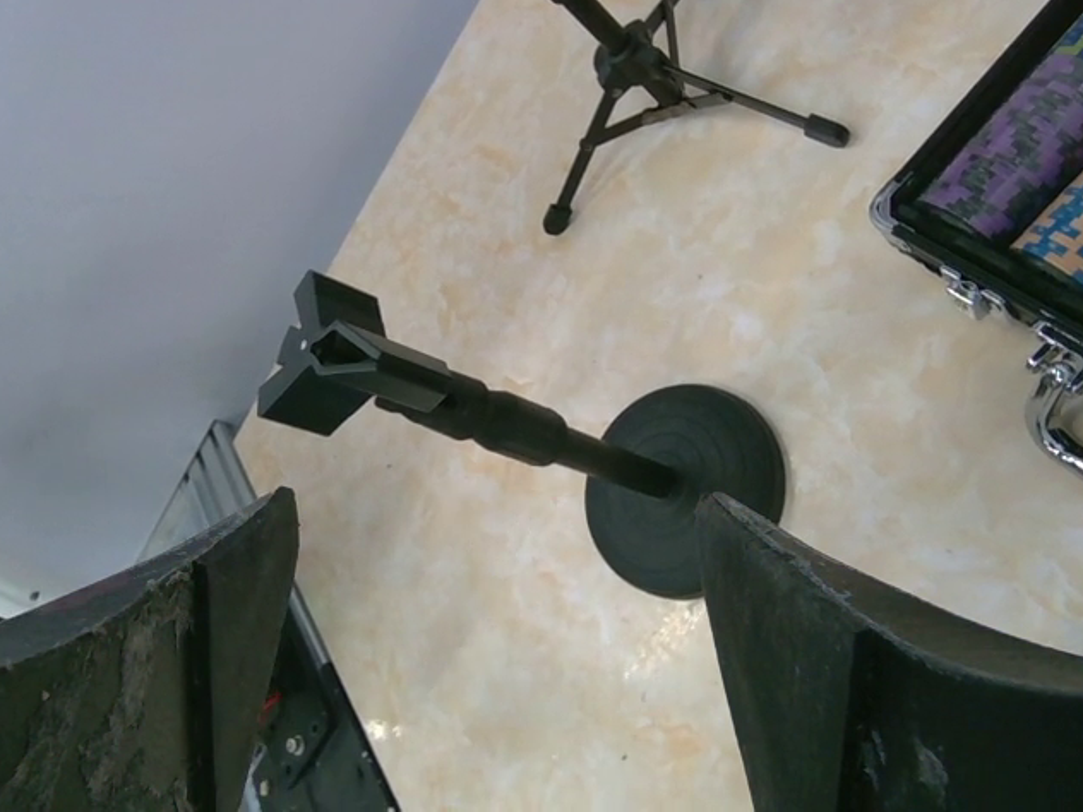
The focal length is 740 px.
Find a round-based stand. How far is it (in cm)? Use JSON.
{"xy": [689, 425], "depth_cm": 37.8}
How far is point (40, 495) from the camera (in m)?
0.74
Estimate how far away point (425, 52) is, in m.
0.73
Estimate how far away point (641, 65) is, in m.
0.41
